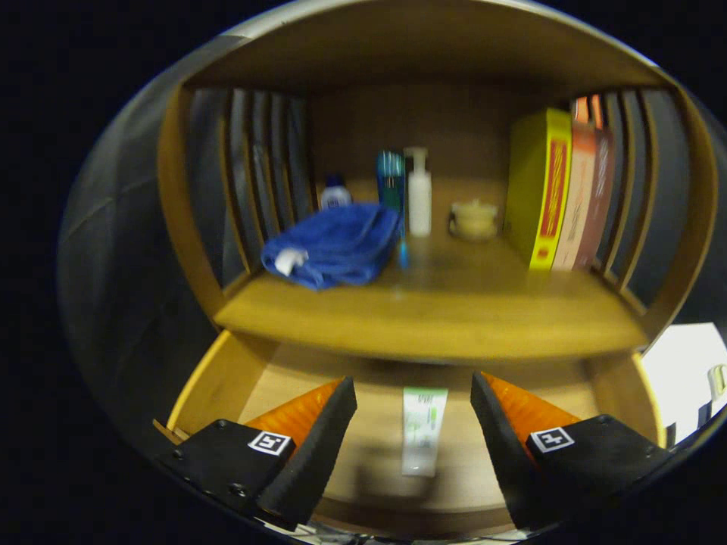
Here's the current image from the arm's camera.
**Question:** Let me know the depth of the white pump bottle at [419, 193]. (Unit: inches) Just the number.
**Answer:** 17.2

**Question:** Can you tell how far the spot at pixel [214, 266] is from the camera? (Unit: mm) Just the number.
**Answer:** 340

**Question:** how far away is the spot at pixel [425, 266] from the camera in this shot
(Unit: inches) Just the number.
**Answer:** 14.2

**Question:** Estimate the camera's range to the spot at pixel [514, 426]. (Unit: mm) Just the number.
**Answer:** 68

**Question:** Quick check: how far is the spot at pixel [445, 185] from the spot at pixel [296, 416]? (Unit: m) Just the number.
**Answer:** 0.496

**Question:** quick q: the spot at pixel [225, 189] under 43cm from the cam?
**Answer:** Yes.

